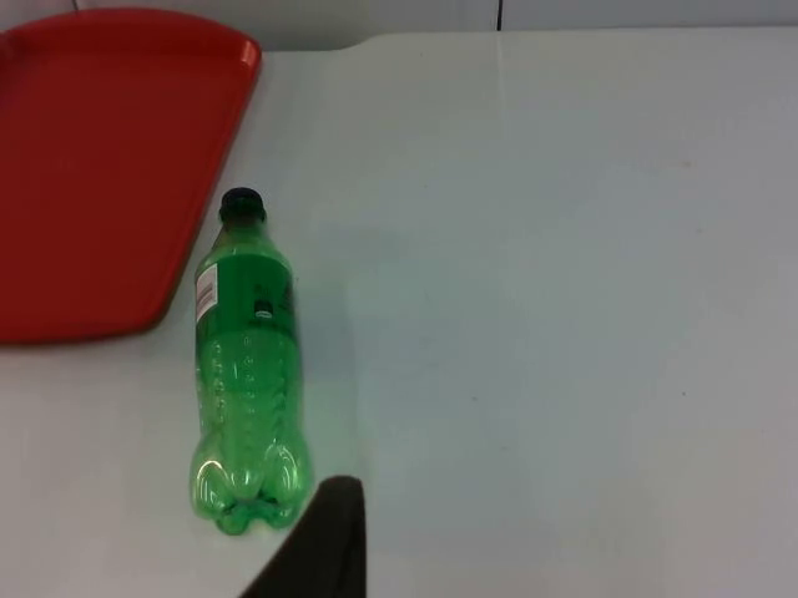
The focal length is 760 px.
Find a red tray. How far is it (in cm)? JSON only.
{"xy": [122, 102], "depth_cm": 65.4}
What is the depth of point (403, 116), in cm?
63.9
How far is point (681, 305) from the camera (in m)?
0.50
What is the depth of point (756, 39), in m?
0.70
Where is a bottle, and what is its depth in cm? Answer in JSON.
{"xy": [251, 464], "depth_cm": 38.2}
